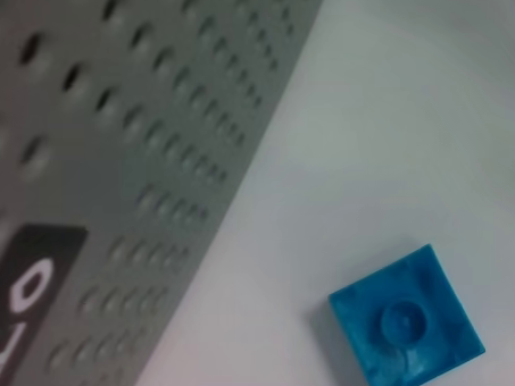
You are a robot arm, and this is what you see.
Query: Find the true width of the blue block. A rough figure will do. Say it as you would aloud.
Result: Three centimetres.
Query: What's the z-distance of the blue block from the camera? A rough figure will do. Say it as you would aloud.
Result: Nineteen centimetres.
